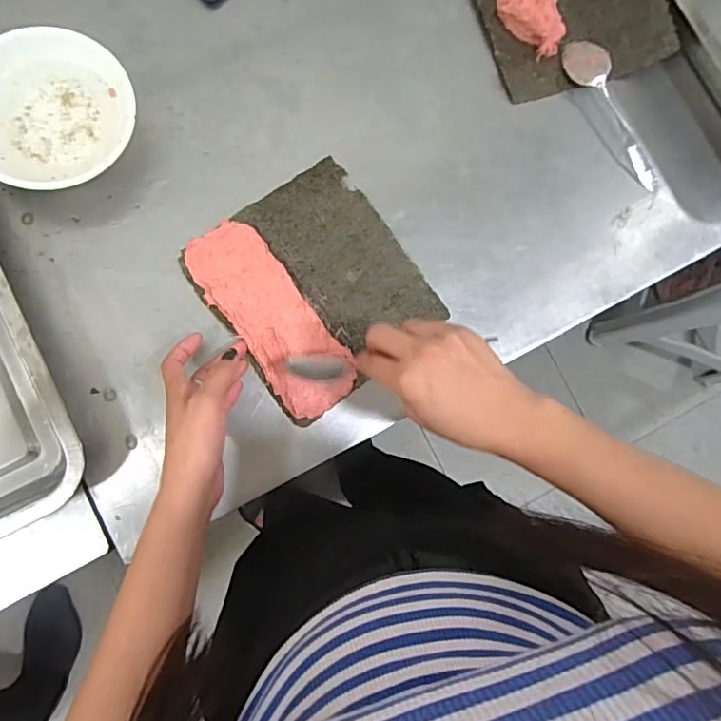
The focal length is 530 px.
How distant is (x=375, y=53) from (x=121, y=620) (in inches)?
21.07

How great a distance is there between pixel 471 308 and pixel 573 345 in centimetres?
101.0

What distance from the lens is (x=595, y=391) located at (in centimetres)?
143.8

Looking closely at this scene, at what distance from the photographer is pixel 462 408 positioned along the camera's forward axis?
35.6 centimetres

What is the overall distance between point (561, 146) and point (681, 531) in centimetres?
40.0

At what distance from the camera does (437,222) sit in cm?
53.1

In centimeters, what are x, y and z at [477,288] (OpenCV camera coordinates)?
(11.0, -7.2, 52.8)

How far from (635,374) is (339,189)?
3.947 ft

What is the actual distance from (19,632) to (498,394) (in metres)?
1.195

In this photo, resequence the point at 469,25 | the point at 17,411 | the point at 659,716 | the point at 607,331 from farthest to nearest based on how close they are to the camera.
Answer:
the point at 607,331, the point at 469,25, the point at 17,411, the point at 659,716

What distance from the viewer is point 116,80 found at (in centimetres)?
43.5

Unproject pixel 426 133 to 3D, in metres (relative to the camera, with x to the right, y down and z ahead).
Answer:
(0.063, -0.229, 0.532)

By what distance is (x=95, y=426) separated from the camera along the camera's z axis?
43.9 centimetres

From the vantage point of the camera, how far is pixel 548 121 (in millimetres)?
565

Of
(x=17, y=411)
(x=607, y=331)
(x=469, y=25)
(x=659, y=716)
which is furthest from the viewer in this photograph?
(x=607, y=331)

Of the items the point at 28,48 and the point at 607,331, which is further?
the point at 607,331

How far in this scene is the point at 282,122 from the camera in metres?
0.502

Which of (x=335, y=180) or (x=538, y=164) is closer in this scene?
(x=335, y=180)

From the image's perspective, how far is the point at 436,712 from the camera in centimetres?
16.8

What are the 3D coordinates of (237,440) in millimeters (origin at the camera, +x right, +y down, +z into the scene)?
(-112, 71, 468)

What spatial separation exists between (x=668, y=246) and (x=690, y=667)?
0.509 m

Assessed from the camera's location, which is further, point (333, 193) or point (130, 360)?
point (333, 193)

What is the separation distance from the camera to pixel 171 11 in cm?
48.7
